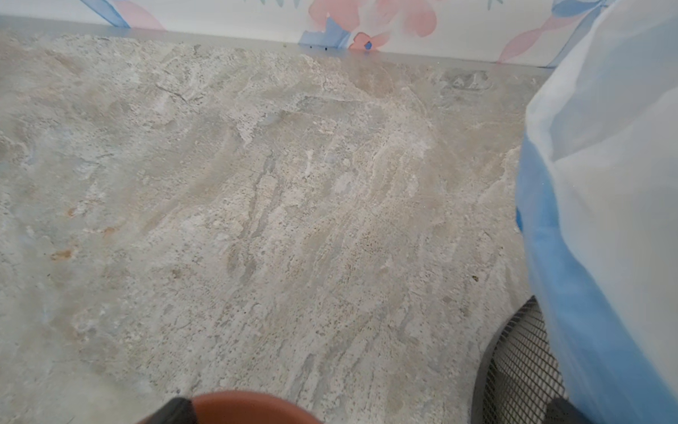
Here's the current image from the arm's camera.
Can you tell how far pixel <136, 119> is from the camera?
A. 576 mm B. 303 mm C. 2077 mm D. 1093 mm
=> B
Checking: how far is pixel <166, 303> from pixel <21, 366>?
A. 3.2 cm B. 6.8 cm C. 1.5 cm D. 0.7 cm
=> B
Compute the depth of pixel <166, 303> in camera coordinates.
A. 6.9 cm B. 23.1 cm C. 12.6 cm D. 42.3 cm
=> B
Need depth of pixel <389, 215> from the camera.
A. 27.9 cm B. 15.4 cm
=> A
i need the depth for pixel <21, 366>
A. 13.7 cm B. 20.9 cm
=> B
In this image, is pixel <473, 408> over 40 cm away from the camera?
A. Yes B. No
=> B
